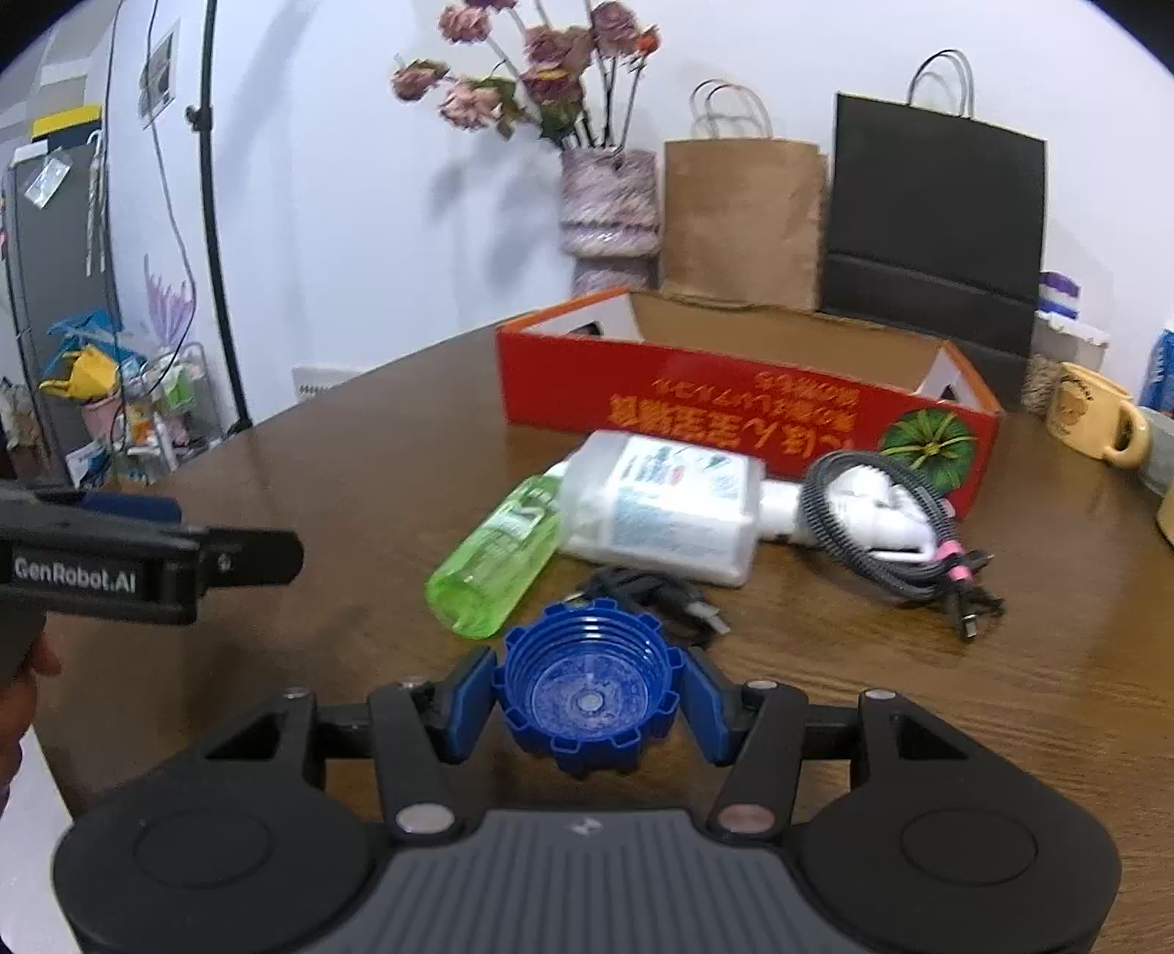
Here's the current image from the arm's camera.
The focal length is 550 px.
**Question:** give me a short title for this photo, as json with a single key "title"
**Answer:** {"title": "gripper holding a blue cap over a cluttered table"}

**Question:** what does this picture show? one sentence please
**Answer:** a black gripper holds a blue plastic cap in front of a wooden table with bottles, coiled cables and a red cardboard box on it.

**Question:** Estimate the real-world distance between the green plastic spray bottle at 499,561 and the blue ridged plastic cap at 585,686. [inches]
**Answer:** About 3.2 inches.

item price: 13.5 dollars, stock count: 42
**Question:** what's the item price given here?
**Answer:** 13.5 dollars

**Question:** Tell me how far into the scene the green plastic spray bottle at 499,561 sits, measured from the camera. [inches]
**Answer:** About 8.0 inches.

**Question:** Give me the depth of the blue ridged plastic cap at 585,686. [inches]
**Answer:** About 5.4 inches.

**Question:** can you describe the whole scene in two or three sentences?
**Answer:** a gripper is holding a blue cap at a dark brown wooden table, with a green bottle, a whitish plastic bottle, cables and a red box in front of it. behind those are a vase of dusty pink flowers, a brown paper bag and a black bag against a white wall, with some mugs off to the right. another gripper marked GenRobot.AI pokes in from the left, with a hand just visible below it.

